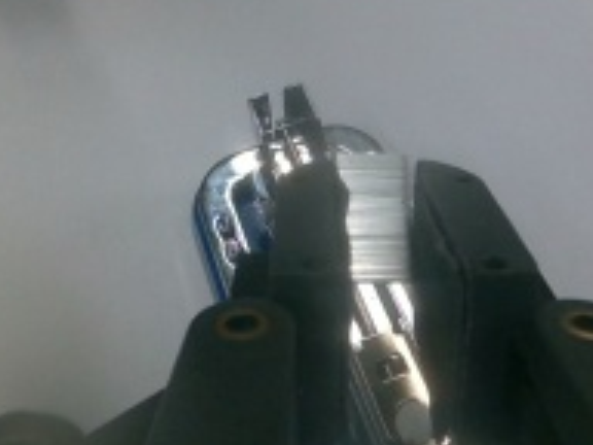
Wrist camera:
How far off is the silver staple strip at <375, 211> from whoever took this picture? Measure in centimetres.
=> 9.6 centimetres from the camera.
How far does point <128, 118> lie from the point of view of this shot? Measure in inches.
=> 8.6 inches or so.
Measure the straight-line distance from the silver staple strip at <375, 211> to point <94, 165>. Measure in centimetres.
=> Roughly 13.7 centimetres in a straight line.
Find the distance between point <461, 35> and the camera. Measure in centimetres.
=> Point <461, 35> sits about 22.8 centimetres away.
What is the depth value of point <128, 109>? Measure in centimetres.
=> Close to 22.0 centimetres.
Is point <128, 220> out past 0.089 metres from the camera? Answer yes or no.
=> Yes.
